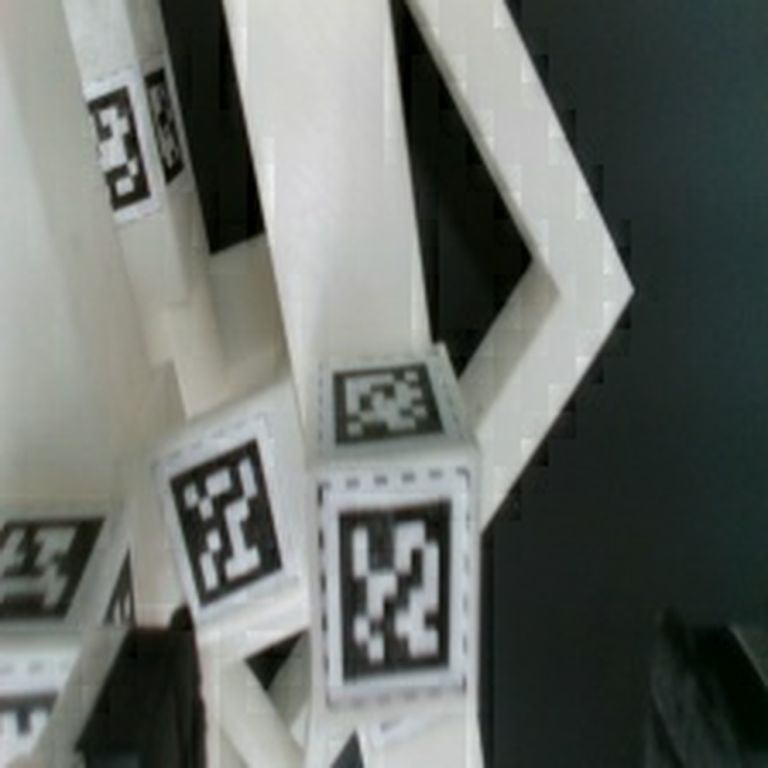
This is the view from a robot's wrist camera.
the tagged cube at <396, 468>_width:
25 mm.
